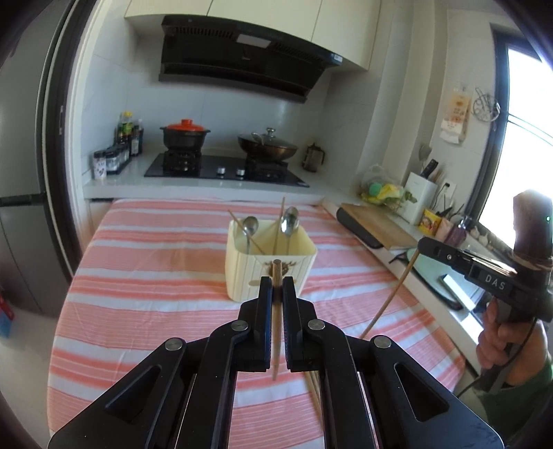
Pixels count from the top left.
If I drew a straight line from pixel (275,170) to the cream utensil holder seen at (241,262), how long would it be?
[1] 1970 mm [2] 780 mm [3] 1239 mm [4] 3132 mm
2
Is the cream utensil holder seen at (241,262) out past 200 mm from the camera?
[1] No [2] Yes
2
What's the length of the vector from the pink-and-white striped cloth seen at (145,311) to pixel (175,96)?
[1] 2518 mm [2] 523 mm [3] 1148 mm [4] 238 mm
3
